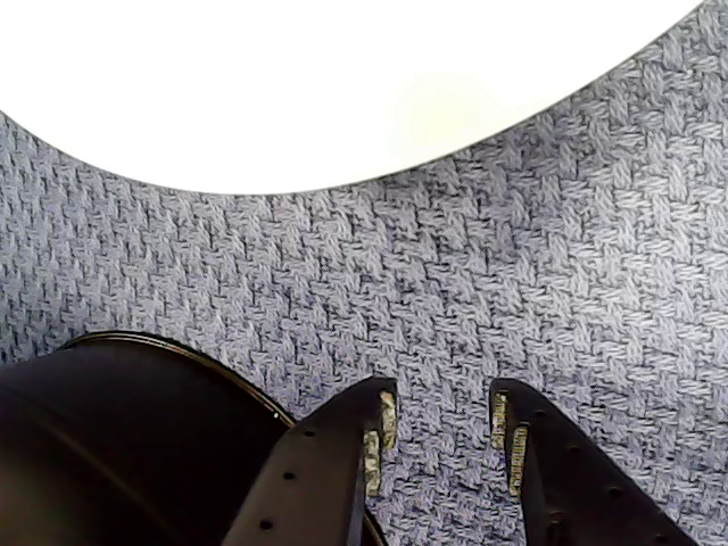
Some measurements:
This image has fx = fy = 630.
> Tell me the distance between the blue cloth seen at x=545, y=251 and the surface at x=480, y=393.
3.3 cm.
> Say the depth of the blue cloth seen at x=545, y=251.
11.5 cm.
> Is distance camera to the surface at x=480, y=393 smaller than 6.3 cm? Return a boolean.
False
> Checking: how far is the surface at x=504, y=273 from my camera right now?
11.9 cm.
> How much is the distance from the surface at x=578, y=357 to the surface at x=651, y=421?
2.1 cm.
